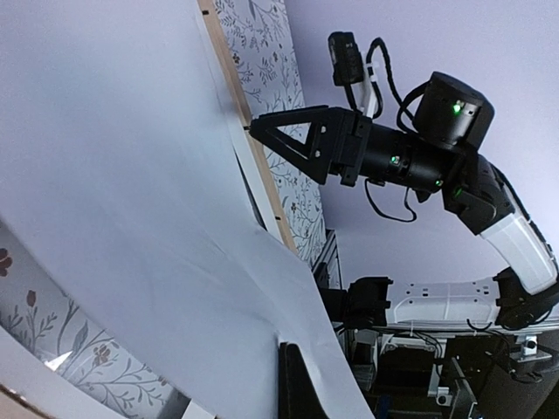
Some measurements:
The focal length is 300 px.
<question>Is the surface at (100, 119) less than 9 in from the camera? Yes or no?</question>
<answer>yes</answer>
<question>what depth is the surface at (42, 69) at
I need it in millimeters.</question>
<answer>I'd estimate 125 mm.</answer>
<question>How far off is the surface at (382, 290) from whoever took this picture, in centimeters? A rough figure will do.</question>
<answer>About 47 cm from the camera.</answer>
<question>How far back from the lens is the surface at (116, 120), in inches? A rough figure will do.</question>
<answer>7 in from the camera.</answer>
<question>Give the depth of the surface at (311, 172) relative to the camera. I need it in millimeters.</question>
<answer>The depth is 253 mm.</answer>
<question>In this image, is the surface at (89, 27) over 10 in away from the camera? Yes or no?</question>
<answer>no</answer>
